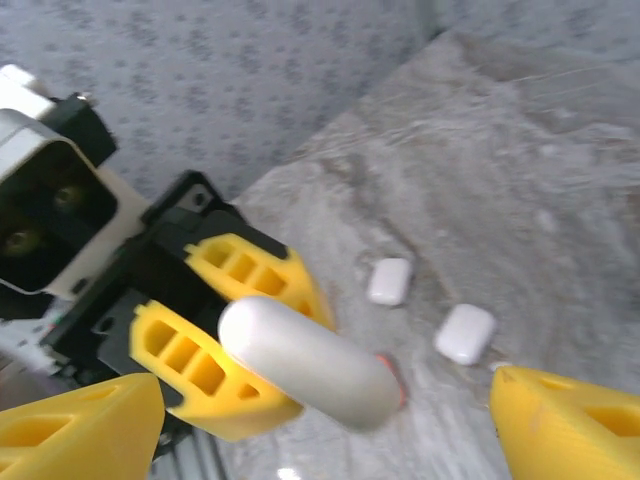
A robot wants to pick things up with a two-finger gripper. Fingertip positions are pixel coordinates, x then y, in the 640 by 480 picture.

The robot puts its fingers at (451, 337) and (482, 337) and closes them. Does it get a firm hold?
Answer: No

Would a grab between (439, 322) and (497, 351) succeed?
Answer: Yes

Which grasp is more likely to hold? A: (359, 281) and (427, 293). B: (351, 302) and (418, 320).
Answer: A

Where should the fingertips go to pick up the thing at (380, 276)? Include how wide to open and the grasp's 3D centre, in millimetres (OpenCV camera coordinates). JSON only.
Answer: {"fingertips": [[368, 282], [418, 287]], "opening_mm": 64, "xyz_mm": [84, 54, 467]}

